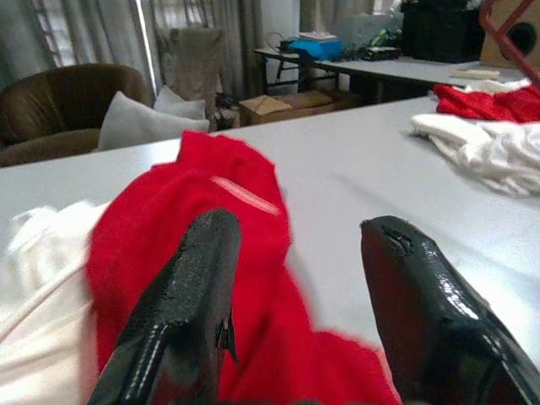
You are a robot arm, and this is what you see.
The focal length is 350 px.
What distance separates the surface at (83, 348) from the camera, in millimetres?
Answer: Somewhere near 185 millimetres.
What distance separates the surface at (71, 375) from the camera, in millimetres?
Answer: Somewhere near 179 millimetres.
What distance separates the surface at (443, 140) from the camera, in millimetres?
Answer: Somewhere near 526 millimetres.
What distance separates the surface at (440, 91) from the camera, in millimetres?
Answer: Somewhere near 796 millimetres.
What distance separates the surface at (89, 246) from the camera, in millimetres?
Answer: Somewhere near 223 millimetres.
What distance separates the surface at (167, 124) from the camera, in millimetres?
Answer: Somewhere near 1123 millimetres.
